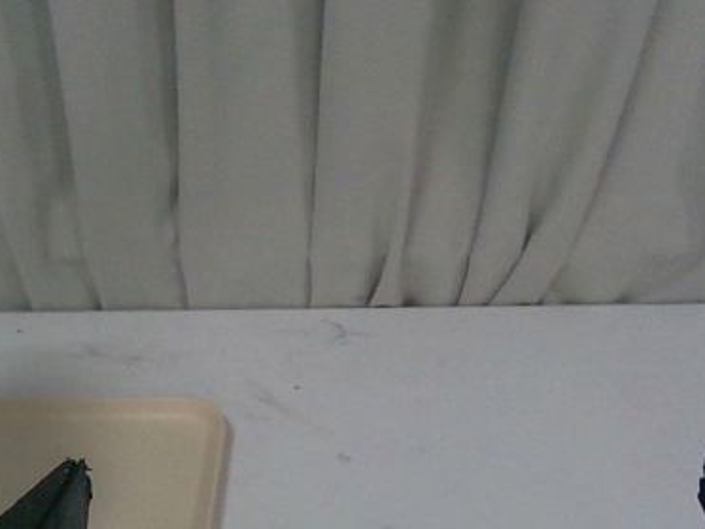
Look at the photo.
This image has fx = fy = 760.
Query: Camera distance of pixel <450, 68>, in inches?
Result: about 20.0 in
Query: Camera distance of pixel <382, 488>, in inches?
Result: about 17.7 in
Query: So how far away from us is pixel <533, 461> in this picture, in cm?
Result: about 47.6 cm
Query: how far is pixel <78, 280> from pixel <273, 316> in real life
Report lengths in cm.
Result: about 15.8 cm
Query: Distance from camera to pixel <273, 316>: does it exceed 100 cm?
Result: no
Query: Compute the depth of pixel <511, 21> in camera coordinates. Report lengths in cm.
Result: about 49.7 cm
